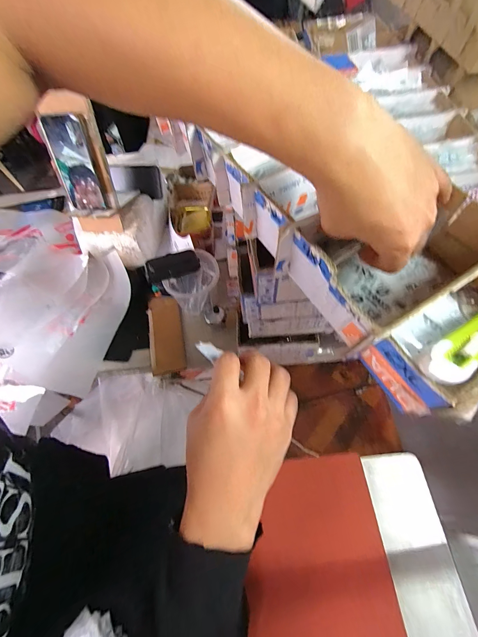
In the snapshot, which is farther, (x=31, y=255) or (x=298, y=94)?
(x=31, y=255)

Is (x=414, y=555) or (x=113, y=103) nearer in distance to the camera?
(x=113, y=103)

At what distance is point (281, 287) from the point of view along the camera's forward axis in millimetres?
373

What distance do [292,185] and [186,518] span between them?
0.318 meters

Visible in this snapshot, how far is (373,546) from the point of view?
358 millimetres

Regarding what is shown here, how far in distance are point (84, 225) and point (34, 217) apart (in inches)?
12.54

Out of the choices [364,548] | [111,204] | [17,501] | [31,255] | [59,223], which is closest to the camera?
[17,501]

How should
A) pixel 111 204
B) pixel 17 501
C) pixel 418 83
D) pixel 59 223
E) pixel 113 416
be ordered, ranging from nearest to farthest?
pixel 17 501 → pixel 418 83 → pixel 111 204 → pixel 59 223 → pixel 113 416

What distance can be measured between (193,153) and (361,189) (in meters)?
0.249

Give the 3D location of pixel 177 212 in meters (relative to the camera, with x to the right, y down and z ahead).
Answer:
(-0.153, -0.262, 0.743)

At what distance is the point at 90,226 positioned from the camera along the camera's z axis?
0.656 metres

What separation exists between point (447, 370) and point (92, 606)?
45.5 centimetres

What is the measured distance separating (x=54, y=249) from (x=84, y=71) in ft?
2.090

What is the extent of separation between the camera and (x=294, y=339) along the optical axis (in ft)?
1.811

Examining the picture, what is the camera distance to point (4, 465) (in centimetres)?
29.9

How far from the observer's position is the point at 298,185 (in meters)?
0.323

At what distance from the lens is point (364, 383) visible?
133.0 cm

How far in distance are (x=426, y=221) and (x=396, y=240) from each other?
0.023 metres

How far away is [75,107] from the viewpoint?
52.5 centimetres

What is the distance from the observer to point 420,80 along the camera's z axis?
1.628 feet

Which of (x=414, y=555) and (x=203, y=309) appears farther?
(x=203, y=309)

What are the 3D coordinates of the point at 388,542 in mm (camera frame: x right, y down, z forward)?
(186, 279, 378)

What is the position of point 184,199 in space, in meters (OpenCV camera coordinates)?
(-0.152, -0.337, 0.847)
